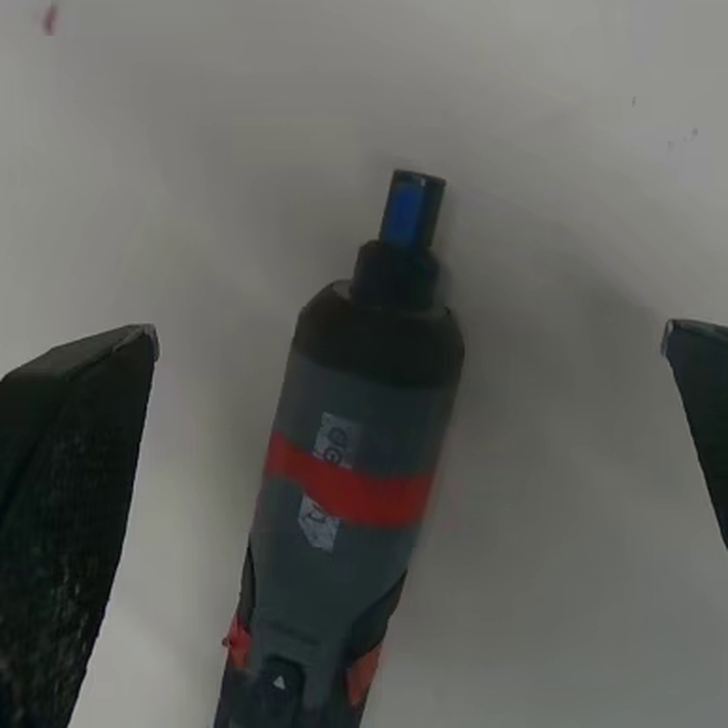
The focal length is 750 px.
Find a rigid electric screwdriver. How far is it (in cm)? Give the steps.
Position in the image: (379, 347)
Opposite edges: (269, 439), (432, 477)
Span in the image = √((432 - 269)² + (477 - 439)²) = 167 px
Actual span ≈ 3.2 cm
Distance from the camera = focal length × actual span / span in the image = 750 × 3.2 / 167 = 14.4 cm
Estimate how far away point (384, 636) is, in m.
0.17
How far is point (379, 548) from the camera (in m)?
0.14
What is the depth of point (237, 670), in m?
0.15
